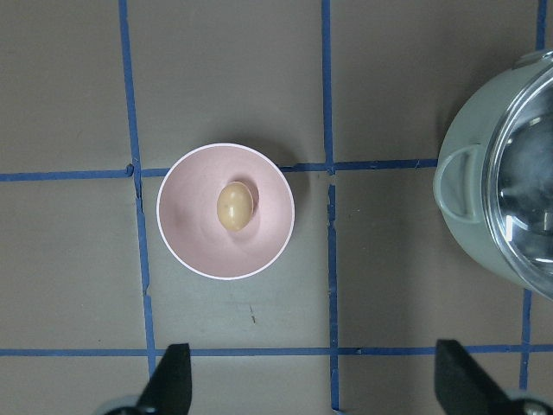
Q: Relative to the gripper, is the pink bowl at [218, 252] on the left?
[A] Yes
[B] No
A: [A] Yes
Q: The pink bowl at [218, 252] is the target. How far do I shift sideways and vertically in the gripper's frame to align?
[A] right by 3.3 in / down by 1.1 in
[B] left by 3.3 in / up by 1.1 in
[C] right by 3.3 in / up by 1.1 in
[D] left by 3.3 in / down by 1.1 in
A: [D] left by 3.3 in / down by 1.1 in
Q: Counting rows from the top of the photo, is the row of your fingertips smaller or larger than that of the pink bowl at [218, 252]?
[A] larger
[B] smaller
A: [A] larger
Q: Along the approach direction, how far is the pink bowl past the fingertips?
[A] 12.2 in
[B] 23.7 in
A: [A] 12.2 in
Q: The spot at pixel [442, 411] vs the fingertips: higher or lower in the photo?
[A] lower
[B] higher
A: [A] lower
